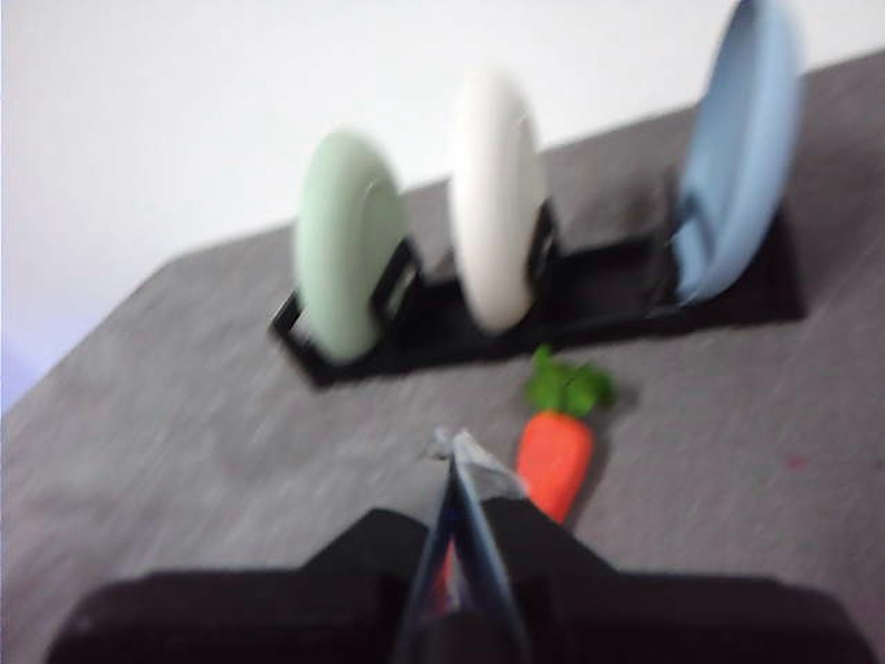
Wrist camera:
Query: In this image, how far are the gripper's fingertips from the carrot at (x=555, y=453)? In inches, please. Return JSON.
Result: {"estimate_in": 9.4}
